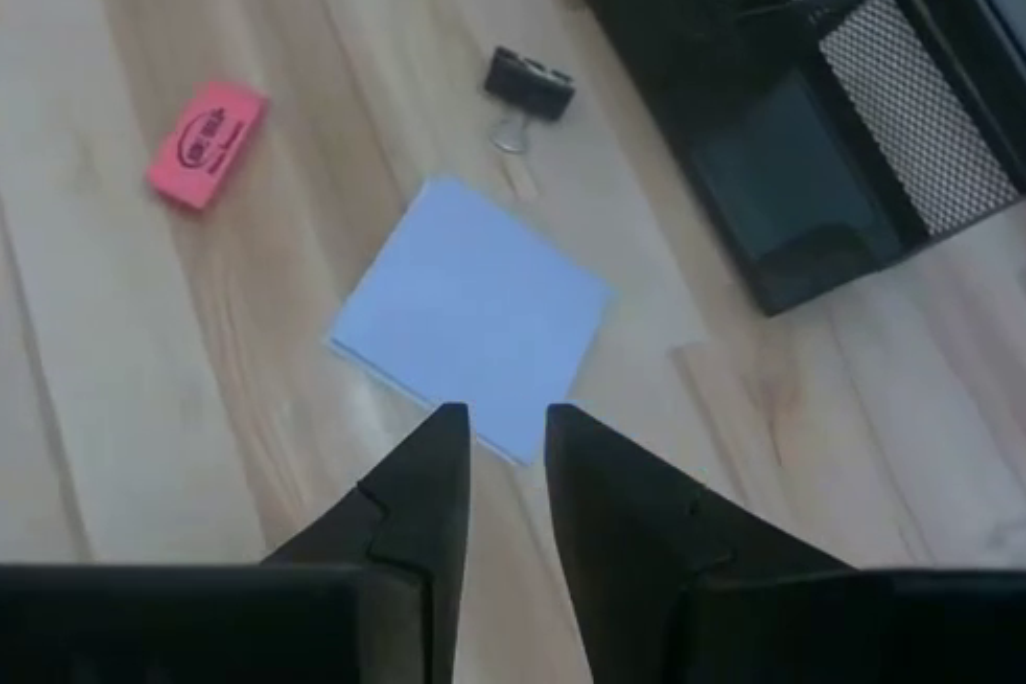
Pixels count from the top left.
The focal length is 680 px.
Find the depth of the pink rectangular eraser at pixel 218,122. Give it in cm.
Its depth is about 22.3 centimetres.

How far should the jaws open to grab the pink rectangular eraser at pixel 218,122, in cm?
The pink rectangular eraser at pixel 218,122: about 2.1 centimetres.

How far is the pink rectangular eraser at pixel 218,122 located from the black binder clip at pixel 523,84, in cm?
They're about 11.2 centimetres apart.

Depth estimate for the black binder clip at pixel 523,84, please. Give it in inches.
Around 10.2 inches.

